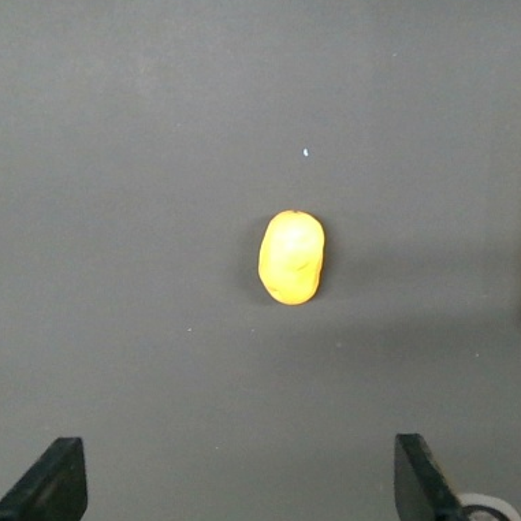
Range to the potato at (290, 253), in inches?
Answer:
19.0 in.
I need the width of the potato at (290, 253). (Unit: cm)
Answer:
5.8 cm.
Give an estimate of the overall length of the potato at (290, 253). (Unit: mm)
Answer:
88 mm.
